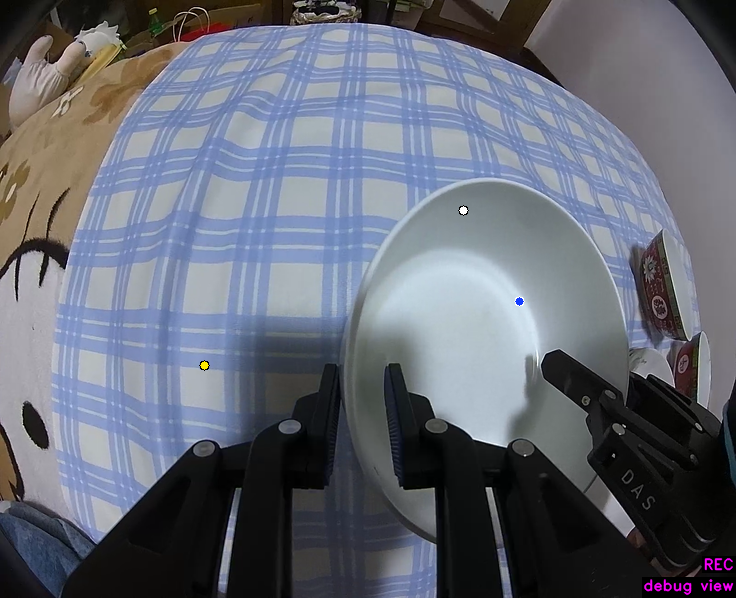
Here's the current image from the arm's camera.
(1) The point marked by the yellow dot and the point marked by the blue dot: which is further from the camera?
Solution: The point marked by the blue dot.
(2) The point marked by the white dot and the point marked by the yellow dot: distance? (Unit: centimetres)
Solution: ~14.7 cm.
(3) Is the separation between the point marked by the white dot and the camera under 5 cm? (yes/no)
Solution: No.
